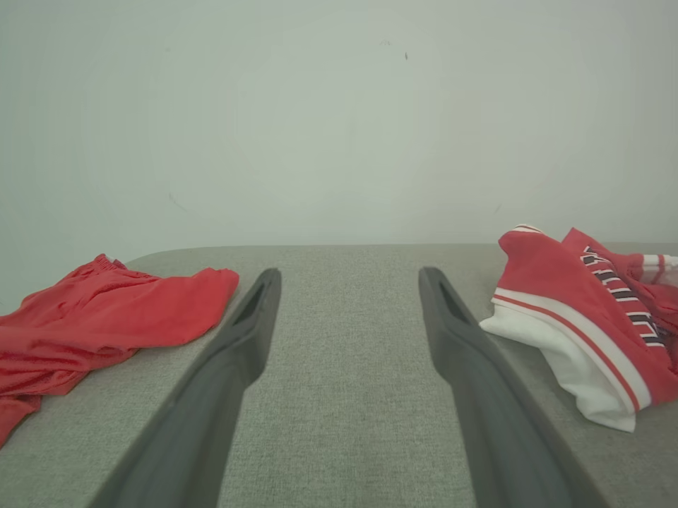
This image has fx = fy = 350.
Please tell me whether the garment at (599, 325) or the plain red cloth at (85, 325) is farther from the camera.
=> the plain red cloth
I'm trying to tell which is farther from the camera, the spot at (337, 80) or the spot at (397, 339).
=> the spot at (337, 80)
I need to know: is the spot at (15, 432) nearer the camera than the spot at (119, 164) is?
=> yes
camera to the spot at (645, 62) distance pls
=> 533 mm
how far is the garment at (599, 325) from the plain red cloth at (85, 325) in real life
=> 390 mm
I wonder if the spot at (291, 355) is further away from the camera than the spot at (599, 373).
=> yes
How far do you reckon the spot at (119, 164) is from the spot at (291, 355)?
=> 529 mm
